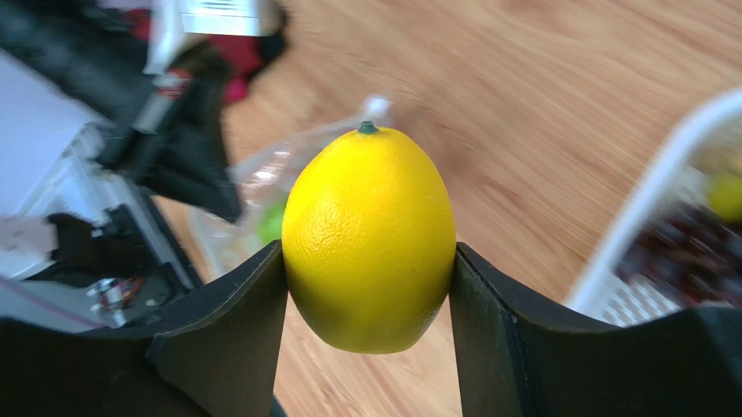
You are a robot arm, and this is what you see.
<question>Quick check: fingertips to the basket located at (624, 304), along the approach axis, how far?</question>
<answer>Approximately 64mm</answer>
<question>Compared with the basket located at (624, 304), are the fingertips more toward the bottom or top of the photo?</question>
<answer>Top</answer>
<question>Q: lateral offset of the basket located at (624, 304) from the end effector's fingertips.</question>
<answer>235mm right</answer>
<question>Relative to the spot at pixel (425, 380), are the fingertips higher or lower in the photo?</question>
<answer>Higher</answer>
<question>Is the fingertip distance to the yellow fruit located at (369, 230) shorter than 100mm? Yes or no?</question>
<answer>Yes</answer>
